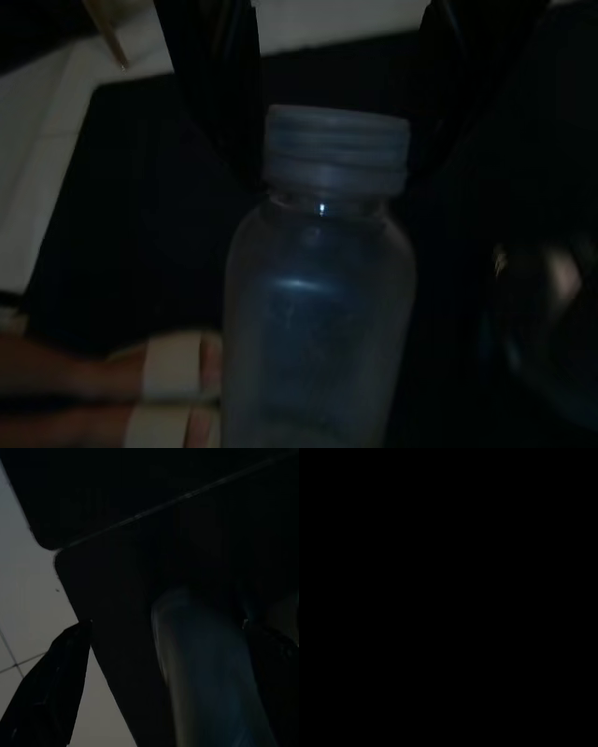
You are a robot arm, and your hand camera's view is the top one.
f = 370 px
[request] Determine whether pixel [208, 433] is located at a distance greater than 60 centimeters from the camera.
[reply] no
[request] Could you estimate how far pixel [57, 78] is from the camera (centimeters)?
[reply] 78.4 centimeters
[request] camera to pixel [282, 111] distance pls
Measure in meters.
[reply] 0.080 meters
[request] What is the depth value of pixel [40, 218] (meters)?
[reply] 0.598 meters
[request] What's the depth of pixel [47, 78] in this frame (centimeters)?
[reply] 79.3 centimeters
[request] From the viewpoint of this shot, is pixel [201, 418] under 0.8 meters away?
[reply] yes
